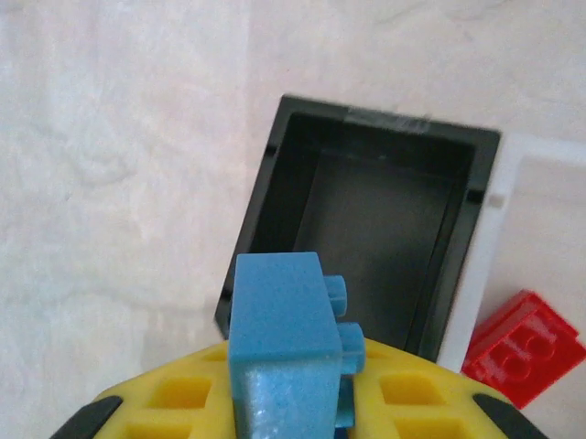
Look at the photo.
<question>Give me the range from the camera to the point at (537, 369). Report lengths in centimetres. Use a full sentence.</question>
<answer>The point at (537, 369) appears at a camera distance of 19 cm.</answer>
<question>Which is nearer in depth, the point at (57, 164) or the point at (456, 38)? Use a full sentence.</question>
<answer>Looking at the point at (57, 164) and the point at (456, 38), what sits nearer the lens is the point at (456, 38).</answer>
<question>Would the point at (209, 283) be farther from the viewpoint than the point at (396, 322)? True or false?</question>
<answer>true</answer>
